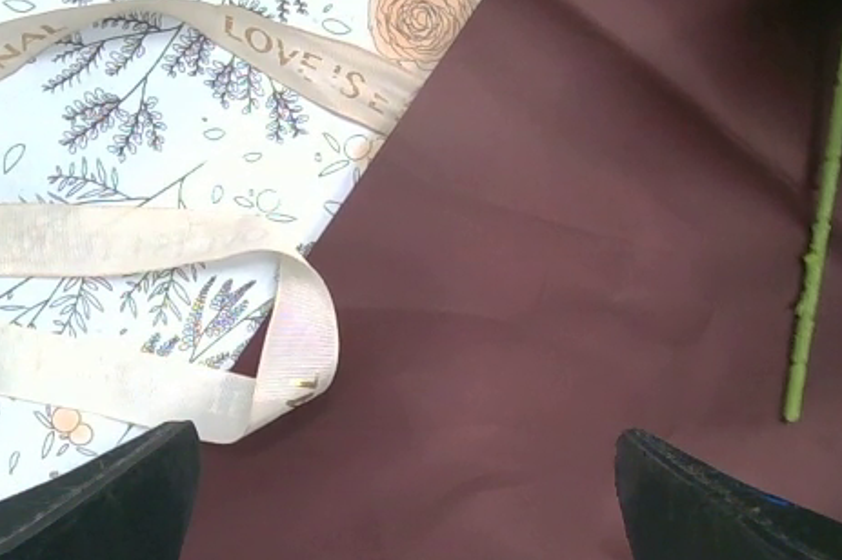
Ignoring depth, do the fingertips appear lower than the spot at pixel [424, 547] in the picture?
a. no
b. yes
a.
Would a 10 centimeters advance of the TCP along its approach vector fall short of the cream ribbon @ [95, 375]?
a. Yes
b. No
b.
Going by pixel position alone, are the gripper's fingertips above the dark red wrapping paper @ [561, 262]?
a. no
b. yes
a.
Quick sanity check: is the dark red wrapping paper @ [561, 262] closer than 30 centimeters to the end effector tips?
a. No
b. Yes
b.
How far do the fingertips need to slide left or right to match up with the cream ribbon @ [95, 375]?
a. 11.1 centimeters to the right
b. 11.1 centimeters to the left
b.
